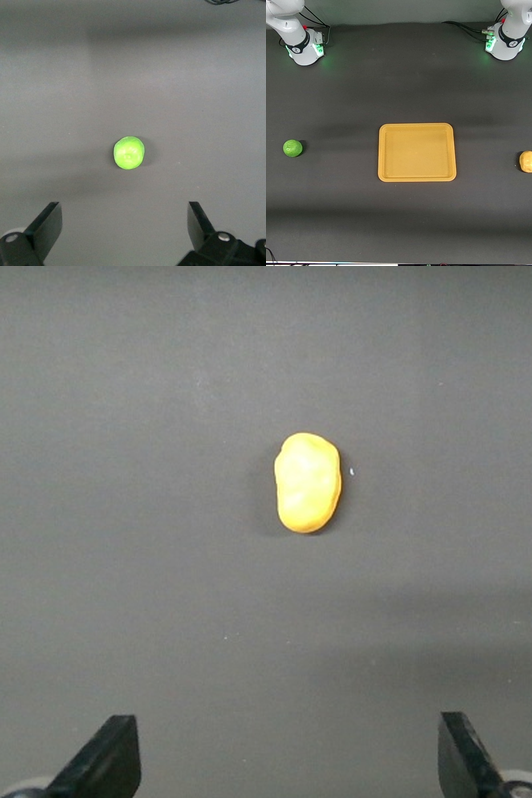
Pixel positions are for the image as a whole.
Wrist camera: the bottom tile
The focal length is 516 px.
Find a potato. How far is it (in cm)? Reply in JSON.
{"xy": [309, 482], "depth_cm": 47.0}
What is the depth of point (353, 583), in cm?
53.5
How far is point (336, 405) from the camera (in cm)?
50.7
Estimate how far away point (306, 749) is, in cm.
56.7
